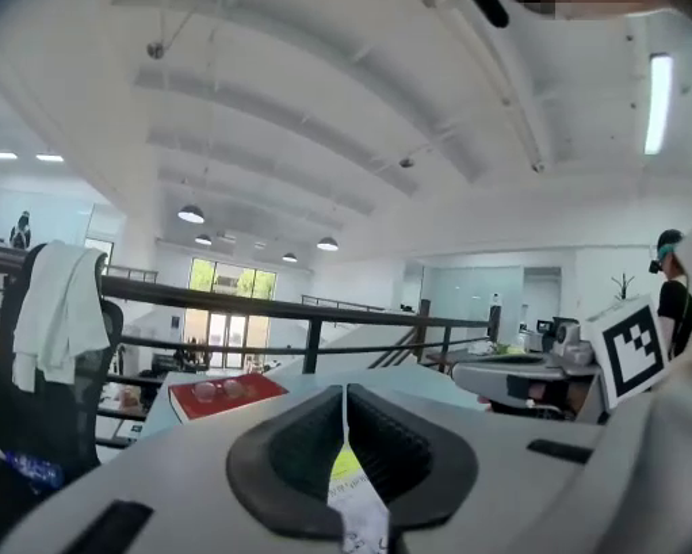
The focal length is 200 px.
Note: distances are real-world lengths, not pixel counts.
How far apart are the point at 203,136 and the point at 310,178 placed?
2.47 m

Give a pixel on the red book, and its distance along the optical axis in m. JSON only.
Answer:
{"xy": [226, 393], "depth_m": 0.413}

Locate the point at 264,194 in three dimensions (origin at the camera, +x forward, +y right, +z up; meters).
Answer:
(5.014, -2.130, 2.199)

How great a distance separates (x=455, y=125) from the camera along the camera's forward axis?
2.42 m

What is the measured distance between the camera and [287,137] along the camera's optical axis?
128.41 inches

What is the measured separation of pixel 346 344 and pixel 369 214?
3917mm

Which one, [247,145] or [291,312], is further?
[247,145]

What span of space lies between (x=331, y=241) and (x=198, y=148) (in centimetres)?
354.7

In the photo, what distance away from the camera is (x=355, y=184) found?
4640 millimetres

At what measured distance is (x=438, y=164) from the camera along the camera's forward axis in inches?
133.37

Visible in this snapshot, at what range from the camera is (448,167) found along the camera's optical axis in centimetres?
337.2

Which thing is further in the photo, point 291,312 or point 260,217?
point 260,217

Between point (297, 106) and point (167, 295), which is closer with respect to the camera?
point (167, 295)

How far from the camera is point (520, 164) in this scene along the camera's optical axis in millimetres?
2640

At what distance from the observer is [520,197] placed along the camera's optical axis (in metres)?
2.81

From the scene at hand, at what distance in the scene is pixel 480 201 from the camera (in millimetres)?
3430

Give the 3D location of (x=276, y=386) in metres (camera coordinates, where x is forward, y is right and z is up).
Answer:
(0.522, -0.199, -0.314)

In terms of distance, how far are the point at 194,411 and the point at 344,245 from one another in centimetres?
622.6
